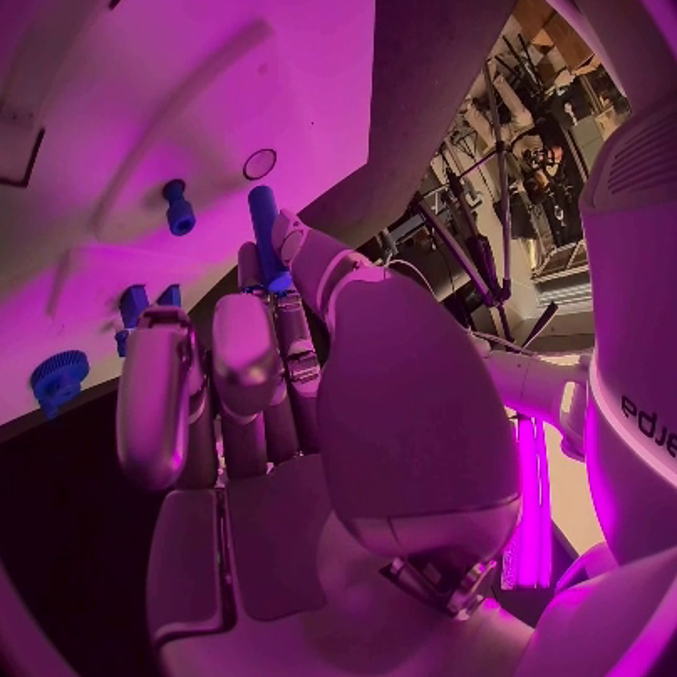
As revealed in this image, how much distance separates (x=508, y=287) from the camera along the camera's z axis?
566 mm

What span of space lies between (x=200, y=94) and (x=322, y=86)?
0.067 m

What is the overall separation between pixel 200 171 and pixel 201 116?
28 millimetres

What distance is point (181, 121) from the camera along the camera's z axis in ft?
0.194

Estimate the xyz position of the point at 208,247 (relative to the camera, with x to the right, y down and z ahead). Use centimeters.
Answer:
(-10.3, -5.6, 15.4)

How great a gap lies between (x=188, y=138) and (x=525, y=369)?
510 mm

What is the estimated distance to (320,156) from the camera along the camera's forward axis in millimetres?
150

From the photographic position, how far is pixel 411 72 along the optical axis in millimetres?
112

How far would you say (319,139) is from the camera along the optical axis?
131 mm

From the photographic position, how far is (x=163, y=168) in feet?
0.230

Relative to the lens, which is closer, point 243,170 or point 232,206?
point 243,170

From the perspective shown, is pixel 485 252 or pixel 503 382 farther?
pixel 485 252

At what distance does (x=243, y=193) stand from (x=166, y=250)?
61mm

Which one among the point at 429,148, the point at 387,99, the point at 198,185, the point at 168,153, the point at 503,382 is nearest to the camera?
the point at 168,153

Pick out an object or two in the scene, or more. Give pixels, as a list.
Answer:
- blue peg (265, 230)

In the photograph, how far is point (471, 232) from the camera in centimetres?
59.2

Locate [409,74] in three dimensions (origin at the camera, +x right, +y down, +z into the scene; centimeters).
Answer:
(5.2, -15.2, 11.3)

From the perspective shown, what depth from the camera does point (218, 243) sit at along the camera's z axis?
16.1 cm
